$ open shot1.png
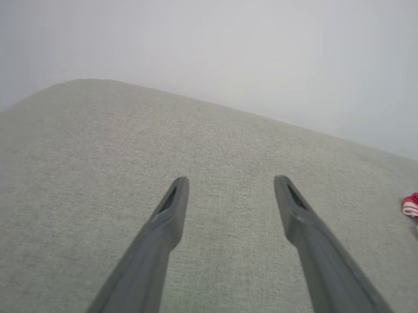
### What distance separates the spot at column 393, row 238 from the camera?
Around 0.194 metres.

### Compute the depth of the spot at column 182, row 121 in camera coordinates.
Around 0.315 metres.

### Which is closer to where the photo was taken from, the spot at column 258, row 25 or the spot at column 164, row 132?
The spot at column 164, row 132.

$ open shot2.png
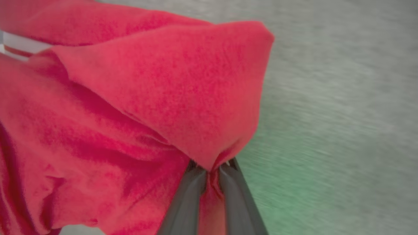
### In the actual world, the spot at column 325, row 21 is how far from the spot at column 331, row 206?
Around 0.114 metres.

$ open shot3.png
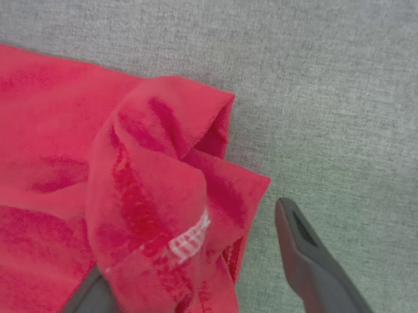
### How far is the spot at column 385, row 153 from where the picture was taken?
Around 0.123 metres.

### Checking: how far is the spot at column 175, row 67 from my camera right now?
Around 0.133 metres.

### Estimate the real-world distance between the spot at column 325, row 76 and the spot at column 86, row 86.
Around 0.106 metres.

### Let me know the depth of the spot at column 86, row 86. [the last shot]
Around 0.129 metres.

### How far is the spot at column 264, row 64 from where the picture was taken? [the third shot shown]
Around 0.128 metres.

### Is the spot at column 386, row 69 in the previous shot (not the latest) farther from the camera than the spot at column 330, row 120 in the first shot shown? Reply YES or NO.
NO.

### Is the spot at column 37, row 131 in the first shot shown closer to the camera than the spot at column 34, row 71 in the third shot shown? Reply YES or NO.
NO.

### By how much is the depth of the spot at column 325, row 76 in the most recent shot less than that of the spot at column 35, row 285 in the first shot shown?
0.021 metres.

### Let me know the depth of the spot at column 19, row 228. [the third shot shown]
Around 0.139 metres.

